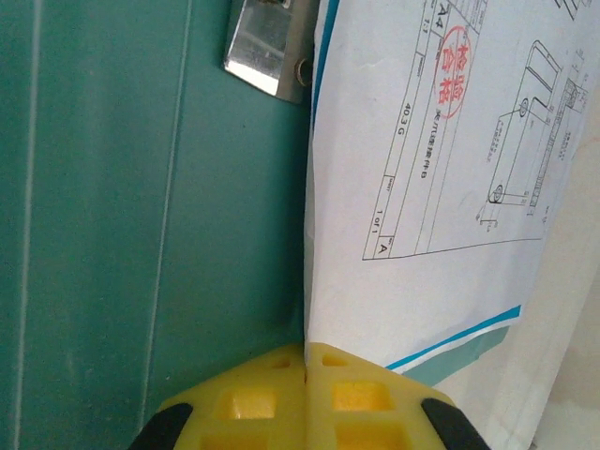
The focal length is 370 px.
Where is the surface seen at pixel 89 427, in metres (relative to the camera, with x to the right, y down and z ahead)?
(-0.039, 0.038, 0.068)

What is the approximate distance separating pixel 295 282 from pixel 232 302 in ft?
0.061

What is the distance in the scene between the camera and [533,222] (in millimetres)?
205

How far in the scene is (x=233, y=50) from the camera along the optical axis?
66 mm

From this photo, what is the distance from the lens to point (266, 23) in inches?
2.73

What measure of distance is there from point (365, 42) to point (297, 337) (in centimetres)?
7.5

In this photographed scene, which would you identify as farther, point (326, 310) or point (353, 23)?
point (326, 310)

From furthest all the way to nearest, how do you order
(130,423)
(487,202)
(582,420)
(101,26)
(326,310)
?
(582,420)
(487,202)
(326,310)
(130,423)
(101,26)

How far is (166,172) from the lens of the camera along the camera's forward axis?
0.211 ft

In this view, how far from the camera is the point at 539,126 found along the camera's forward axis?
170mm

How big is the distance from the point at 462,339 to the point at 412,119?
0.410 feet

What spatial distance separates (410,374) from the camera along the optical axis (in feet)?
0.496

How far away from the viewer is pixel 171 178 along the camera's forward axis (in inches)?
2.57

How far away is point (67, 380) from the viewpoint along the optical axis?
63 mm

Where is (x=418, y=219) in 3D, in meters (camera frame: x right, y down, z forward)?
(0.038, -0.001, 0.119)

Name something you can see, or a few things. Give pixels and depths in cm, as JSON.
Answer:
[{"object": "red stamp", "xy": [455, 80], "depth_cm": 11.1}, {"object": "thin sky-blue sheet", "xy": [502, 316], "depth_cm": 21.4}]

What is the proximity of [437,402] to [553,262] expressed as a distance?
0.866 feet
